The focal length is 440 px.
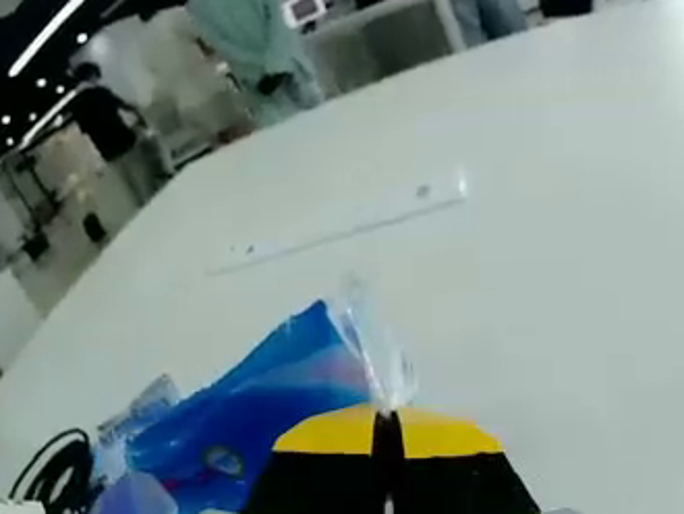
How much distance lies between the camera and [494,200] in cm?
34.2

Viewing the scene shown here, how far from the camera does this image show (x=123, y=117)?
3.110 m

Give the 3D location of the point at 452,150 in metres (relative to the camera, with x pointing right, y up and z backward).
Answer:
(0.119, 0.115, -0.454)

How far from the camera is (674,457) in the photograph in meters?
0.127

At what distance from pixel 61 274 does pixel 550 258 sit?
473.8 centimetres

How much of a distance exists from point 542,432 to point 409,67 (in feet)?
3.852

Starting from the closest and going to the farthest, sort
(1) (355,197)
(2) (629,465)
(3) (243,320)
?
(2) (629,465), (3) (243,320), (1) (355,197)

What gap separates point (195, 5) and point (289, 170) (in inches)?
62.55

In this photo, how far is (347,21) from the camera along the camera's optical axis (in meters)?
1.076

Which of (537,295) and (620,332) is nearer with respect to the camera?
(620,332)

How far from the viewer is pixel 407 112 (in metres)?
0.635

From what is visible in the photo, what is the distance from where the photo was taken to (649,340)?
0.175 metres

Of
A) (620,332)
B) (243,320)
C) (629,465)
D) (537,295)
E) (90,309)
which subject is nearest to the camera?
(629,465)

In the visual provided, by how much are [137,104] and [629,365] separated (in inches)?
143.55

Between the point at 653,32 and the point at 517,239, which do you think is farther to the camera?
the point at 653,32

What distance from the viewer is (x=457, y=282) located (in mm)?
285

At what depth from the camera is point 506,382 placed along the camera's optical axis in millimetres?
205

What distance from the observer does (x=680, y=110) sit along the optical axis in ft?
0.994

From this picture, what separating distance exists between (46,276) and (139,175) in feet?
6.028

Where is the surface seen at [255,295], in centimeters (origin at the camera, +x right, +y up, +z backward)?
(-7.9, -3.6, -39.7)

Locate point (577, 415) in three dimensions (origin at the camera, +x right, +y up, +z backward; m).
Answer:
(0.104, -0.075, -0.169)

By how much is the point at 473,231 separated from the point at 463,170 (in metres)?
0.105

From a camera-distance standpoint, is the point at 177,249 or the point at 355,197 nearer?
the point at 355,197
